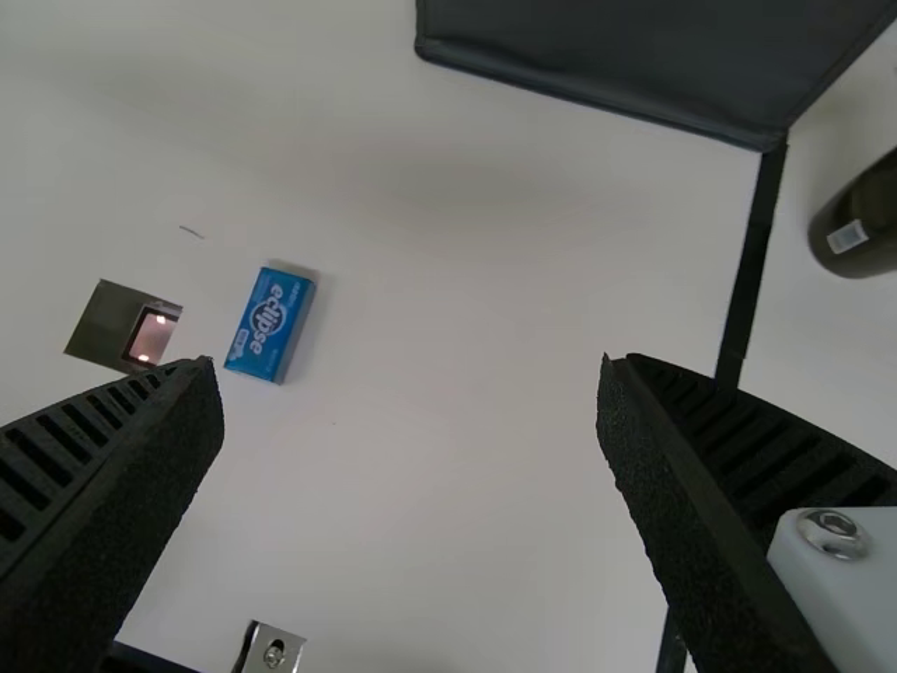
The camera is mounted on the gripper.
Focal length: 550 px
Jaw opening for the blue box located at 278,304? approximately 4 cm
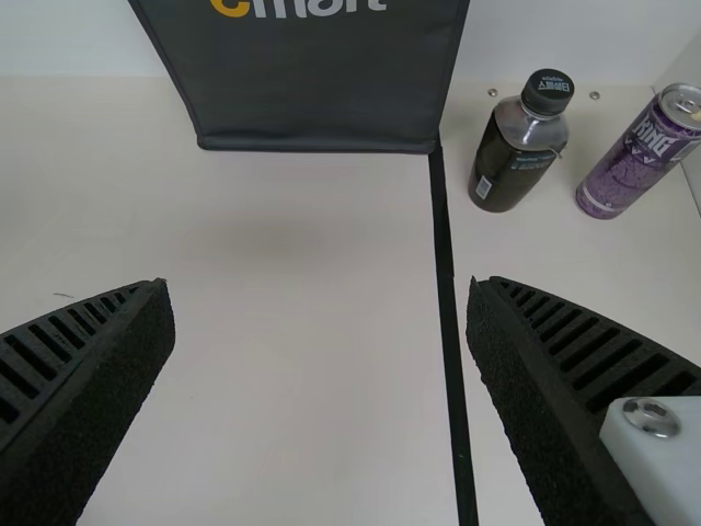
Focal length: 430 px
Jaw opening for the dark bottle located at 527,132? approximately 7 cm
